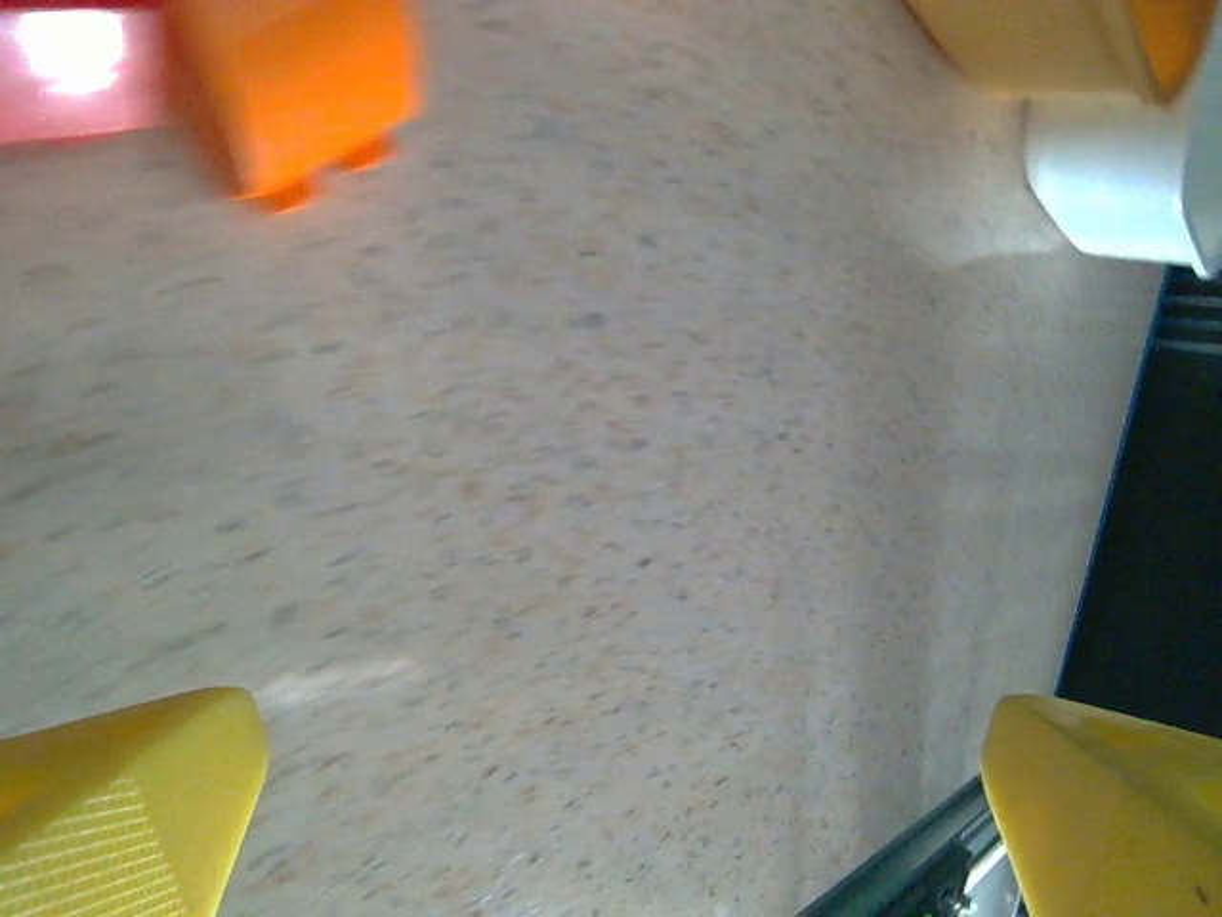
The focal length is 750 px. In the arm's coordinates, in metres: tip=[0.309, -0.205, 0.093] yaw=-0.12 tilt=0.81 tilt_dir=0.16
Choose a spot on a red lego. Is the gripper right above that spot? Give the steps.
Red lego: pixel (67, 54)
Going straight down, the gripper lands at: (332, 547)
Error right in the picture ~ -0.037 m
Error up in the picture ~ 0.079 m
Picture right, in the arm's axes = (cos(yaw), sin(yaw)) = (cos(-0.12), sin(-0.12)) = (0.993, -0.120)
Picture up, in the arm's axes = (-sin(yaw), cos(yaw)) = (0.120, 0.993)
Move = error right * picture right + error up * picture up = -0.037 * (0.993, -0.120) + 0.079 * (0.120, 0.993) = (-0.027, 0.083) m
Target = tip + move = (0.309, -0.205) + (-0.027, 0.083) = (0.282, -0.122) m
Distance to move = sqrt((-0.027)**2 + 0.083**2) = 0.087 m
Lined up (within 0.02 m)? 0.087 >= 0.02, so no
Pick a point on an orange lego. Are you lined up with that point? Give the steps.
Orange lego: pixel (306, 86)
Going straight down, the gripper lands at: (332, 547)
Error right in the picture ~ -0.009 m
Error up in the picture ~ 0.080 m
Picture right, in the arm's axes = (cos(yaw), sin(yaw)) = (cos(-0.12), sin(-0.12)) = (0.993, -0.120)
Picture up, in the arm's axes = (-sin(yaw), cos(yaw)) = (0.120, 0.993)
Move = error right * picture right + error up * picture up = -0.009 * (0.993, -0.120) + 0.080 * (0.120, 0.993) = (0.001, 0.081) m
Target = tip + move = (0.309, -0.205) + (0.001, 0.081) = (0.310, -0.124) m
Distance to move = sqrt(0.001**2 + 0.081**2) = 0.081 m
Lined up (within 0.02 m)? 0.081 >= 0.02, so no
